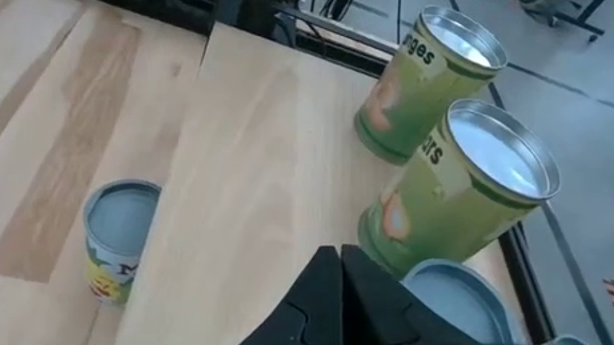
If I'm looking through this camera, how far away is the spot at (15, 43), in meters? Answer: 0.471
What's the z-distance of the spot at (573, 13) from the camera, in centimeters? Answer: 496.5
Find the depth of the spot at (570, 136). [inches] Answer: 126.0
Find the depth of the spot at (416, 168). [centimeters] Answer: 23.5
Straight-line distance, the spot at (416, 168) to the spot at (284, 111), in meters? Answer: 0.132
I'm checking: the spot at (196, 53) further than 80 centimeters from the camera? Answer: no
